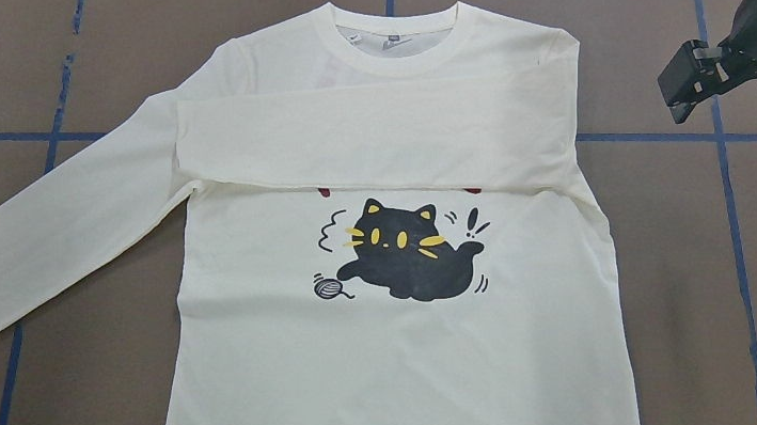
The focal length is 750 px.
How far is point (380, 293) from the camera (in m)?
0.815
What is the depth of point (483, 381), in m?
0.794
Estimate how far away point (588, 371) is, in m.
0.799
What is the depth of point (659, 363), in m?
0.808
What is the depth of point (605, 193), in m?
0.875
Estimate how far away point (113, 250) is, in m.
0.837
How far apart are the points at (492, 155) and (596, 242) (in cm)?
15.8
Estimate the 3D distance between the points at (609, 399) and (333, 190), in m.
0.382
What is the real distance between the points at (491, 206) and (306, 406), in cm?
30.4
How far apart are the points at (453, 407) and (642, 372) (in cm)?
20.7
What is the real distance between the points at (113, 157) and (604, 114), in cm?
59.1
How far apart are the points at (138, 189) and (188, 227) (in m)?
0.079
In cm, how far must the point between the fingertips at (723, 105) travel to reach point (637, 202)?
20.0
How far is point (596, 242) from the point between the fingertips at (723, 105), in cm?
21.9
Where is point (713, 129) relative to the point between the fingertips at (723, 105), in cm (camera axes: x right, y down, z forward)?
7.8, -0.5, 21.2
